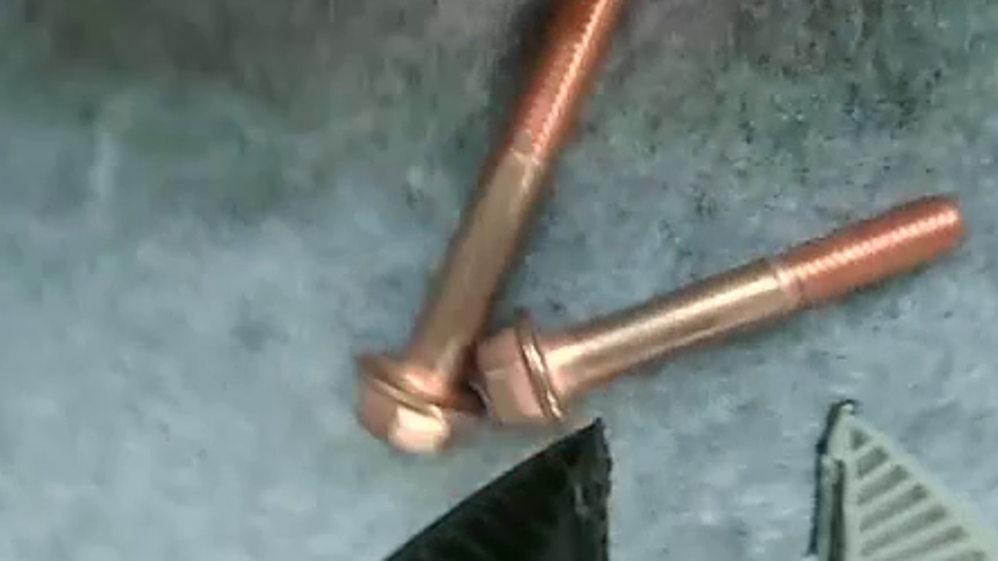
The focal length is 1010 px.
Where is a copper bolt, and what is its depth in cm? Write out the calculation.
Position in the image: (418, 398)
Endpoints: (388, 443), (609, 42)
Apparent span = sqrt((609 - 388)^2 + (443 - 42)^2) = 458 px
True span ≈ 6.6 cm
Depth = focal length * true span / apparent span = 1010 * 6.6 / 458 = 14.6 cm
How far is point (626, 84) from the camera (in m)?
0.149
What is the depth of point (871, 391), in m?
0.161
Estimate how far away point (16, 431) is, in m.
0.154
